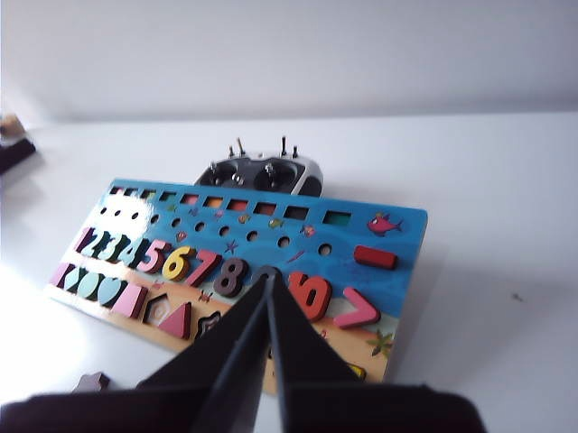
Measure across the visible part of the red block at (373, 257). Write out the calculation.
Real size ~ 3.4 cm
Edges: (354, 253), (396, 262)
Size in the image = sqrt((396 - 354)**2 + (262 - 253)**2) = 43 px
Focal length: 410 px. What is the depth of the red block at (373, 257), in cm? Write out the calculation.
Distance = focal length * real size / size in the image = 410 * 3.4 / 43 = 32.4 cm
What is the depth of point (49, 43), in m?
0.86
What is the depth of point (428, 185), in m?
0.49
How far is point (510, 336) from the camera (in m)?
0.32
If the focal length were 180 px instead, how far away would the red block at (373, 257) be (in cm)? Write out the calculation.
Distance = focal length * real size / size in the image = 180 * 3.4 / 43 = 14.2 cm
